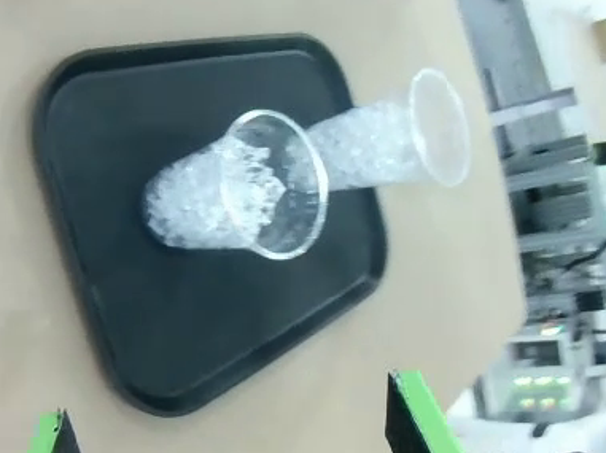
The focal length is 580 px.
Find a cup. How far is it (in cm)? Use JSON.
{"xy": [252, 191], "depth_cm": 38.0}
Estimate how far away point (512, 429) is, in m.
0.738
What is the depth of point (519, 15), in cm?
356.8
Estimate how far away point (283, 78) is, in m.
0.527
